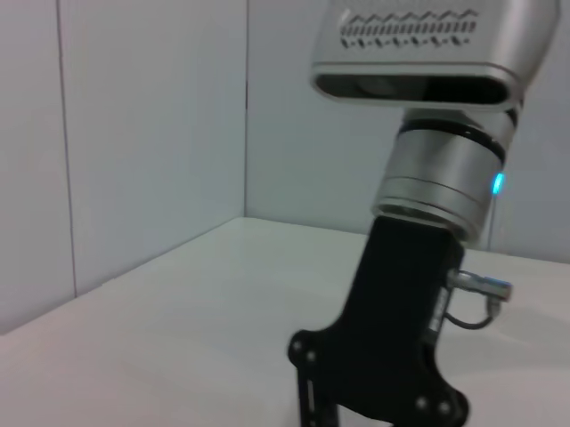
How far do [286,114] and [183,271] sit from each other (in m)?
0.328

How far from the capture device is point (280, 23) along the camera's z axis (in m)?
0.829

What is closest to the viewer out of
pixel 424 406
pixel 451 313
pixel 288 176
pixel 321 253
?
pixel 424 406

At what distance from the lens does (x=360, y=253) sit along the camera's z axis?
0.770 m

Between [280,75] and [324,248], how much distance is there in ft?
0.933

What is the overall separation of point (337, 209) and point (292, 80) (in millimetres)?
216

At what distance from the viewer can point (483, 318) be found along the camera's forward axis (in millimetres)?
583

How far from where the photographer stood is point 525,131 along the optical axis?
29.40 inches

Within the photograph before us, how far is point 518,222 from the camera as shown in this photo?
2.570ft

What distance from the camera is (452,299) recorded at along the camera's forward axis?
0.626 metres

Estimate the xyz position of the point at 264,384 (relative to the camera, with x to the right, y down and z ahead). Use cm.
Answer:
(-1.2, 13.7, 44.1)

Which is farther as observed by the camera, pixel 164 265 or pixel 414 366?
pixel 164 265

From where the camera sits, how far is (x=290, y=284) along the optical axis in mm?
651

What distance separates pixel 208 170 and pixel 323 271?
9.51 inches

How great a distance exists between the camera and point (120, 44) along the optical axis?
59.1 centimetres

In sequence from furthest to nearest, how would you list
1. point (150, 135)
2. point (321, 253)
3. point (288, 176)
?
point (288, 176), point (321, 253), point (150, 135)

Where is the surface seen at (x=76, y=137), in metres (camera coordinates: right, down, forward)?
(-0.206, -0.080, 0.553)

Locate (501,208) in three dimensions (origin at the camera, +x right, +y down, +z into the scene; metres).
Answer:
(0.320, -0.011, 0.786)

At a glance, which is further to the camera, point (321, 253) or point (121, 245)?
point (321, 253)

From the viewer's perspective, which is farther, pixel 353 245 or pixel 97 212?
pixel 353 245

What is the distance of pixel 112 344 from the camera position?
0.493 meters

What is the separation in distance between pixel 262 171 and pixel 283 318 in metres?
0.393

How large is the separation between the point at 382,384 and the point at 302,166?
2.095ft
